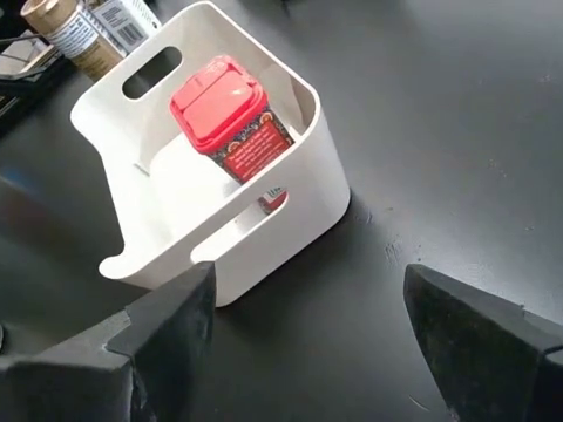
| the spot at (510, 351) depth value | 6.5 centimetres |
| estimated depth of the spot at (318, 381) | 19.4 centimetres |
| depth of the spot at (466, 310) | 7.8 centimetres |
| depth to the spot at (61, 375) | 4.2 centimetres |
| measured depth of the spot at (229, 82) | 20.5 centimetres |
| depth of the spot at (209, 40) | 30.6 centimetres |
